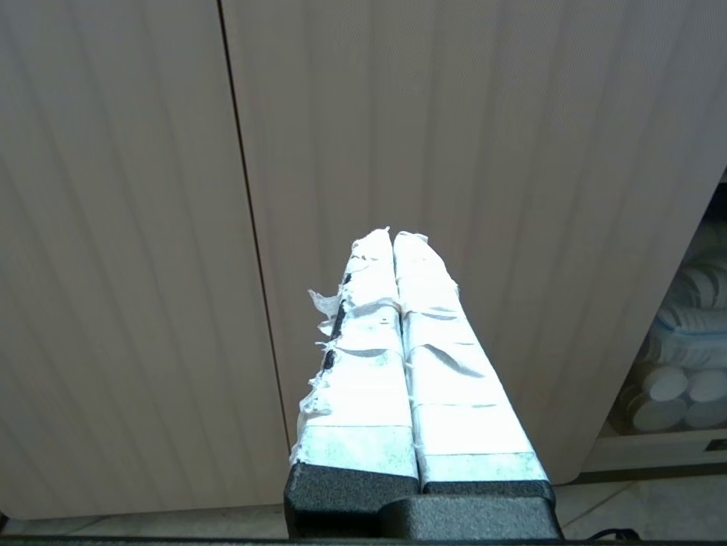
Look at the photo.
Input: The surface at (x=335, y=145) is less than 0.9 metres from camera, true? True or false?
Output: true
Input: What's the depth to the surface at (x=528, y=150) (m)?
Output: 0.415
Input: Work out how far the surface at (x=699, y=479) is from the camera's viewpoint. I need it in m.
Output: 0.811
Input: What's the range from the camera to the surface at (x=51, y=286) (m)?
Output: 0.452
